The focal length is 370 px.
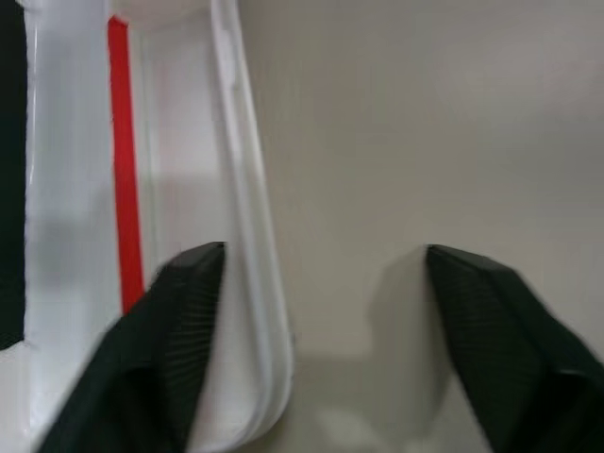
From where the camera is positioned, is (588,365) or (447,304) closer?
(588,365)

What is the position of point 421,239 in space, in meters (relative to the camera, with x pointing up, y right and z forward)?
(-0.003, 0.033, 0.103)

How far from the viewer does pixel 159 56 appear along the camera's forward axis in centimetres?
12.8

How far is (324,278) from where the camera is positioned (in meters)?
0.10

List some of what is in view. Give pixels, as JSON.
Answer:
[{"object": "tray", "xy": [247, 199]}]

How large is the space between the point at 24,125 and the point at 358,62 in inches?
4.65

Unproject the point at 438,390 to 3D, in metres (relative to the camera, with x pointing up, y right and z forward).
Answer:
(-0.041, 0.035, 0.093)

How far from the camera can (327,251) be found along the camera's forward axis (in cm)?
10.6

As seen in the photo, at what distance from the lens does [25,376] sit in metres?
0.11

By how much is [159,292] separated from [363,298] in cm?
5.4

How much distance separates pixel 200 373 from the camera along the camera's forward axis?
0.08 metres

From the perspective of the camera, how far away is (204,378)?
3.21 inches

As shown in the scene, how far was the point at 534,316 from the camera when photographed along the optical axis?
2.55 inches

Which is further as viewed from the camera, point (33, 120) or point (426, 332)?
point (33, 120)

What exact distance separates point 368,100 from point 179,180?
6.4 cm

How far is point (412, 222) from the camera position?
10.4 cm

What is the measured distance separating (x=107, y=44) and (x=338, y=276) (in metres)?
0.12
